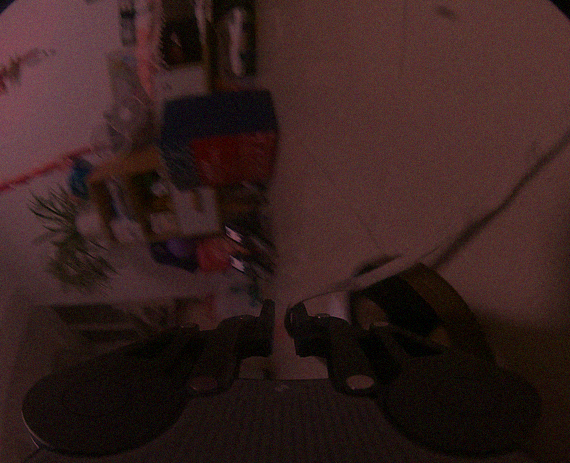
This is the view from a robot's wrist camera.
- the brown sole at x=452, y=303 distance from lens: 0.13 m
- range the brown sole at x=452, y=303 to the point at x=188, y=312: 2.08 m
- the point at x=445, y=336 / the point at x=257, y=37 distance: 1.02 m
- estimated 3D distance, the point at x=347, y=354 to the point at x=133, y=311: 2.34 m
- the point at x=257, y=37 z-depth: 0.74 m
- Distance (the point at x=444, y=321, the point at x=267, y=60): 0.77 m
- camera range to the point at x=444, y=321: 0.12 m
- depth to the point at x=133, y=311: 1.95 m
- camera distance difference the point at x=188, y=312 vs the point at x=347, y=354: 1.89 m
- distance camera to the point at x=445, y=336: 0.11 m
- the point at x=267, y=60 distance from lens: 0.63 m
